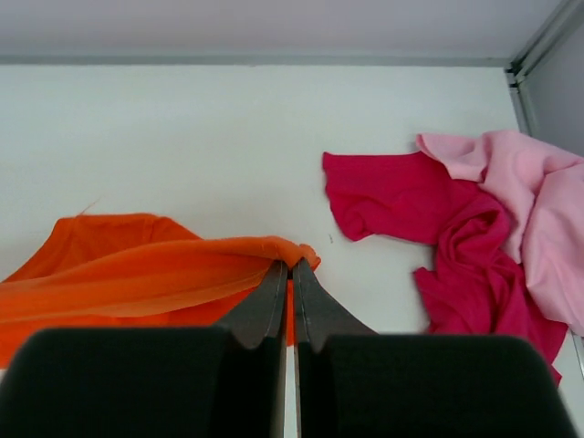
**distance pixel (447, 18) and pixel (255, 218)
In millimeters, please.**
About 409 millimeters, straight-line.

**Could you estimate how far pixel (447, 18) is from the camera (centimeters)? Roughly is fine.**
The camera is 52 centimeters from pixel (447, 18).

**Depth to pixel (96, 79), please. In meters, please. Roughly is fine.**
It's about 0.55 meters away.

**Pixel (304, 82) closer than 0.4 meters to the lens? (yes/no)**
no

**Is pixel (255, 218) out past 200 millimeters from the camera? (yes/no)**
yes

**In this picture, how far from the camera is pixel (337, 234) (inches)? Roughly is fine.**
18 inches from the camera.

